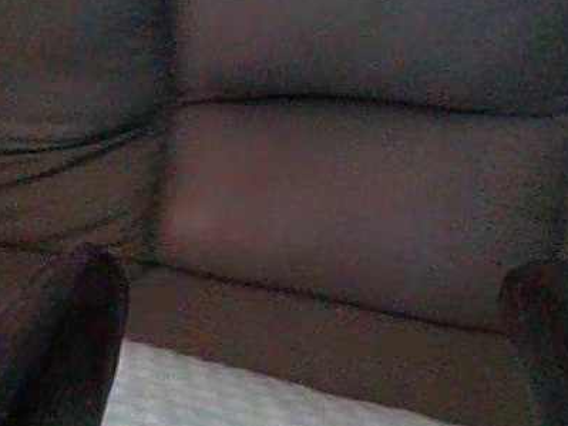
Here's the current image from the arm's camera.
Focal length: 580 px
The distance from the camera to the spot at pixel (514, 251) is 66 cm.
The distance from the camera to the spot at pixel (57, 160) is 85 cm.
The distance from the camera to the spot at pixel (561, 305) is 8 cm.
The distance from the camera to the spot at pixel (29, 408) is 6 cm.
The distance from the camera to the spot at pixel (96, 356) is 8 cm.
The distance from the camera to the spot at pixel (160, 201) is 84 cm.
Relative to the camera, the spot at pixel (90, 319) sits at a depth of 8 cm.
